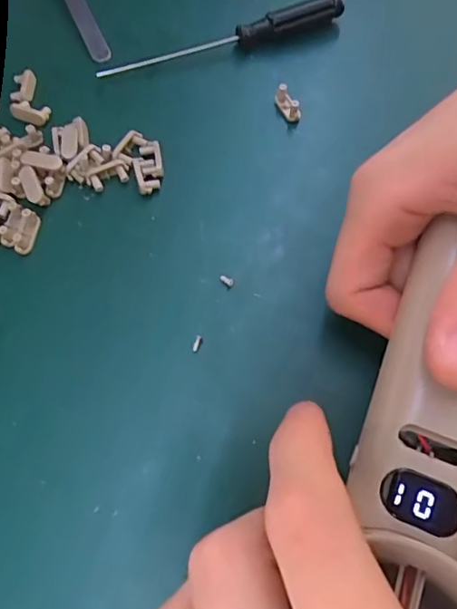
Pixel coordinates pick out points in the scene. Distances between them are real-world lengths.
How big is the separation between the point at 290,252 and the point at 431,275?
6.1 centimetres

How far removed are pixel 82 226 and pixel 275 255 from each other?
84 mm

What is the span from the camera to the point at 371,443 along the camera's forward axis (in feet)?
0.487

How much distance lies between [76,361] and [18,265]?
0.051 metres

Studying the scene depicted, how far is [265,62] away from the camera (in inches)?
10.29

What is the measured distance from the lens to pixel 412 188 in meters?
0.161

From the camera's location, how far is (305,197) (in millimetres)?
229

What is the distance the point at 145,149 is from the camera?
23.6 cm

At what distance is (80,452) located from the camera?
0.604 ft

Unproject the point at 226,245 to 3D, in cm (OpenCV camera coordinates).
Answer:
(-0.1, -2.5, 21.9)

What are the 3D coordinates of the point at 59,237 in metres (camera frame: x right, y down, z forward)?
(-0.072, -0.029, 0.221)

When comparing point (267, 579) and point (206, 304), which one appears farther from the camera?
point (206, 304)

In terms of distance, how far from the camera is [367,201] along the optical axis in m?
0.170

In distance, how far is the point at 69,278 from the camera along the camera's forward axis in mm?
213

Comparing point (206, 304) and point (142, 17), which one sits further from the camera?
point (142, 17)

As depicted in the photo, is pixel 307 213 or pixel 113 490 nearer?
pixel 113 490

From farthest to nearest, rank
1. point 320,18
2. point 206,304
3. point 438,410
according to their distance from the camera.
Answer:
point 320,18, point 206,304, point 438,410

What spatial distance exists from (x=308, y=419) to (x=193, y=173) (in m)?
0.141

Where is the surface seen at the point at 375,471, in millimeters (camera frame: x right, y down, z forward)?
(40, 45, 143)

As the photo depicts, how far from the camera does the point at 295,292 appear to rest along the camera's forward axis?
21.0 cm

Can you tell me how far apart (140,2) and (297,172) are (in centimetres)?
14.7

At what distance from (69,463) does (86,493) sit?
0.040 ft

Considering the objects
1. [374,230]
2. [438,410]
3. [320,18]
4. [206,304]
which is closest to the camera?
[438,410]
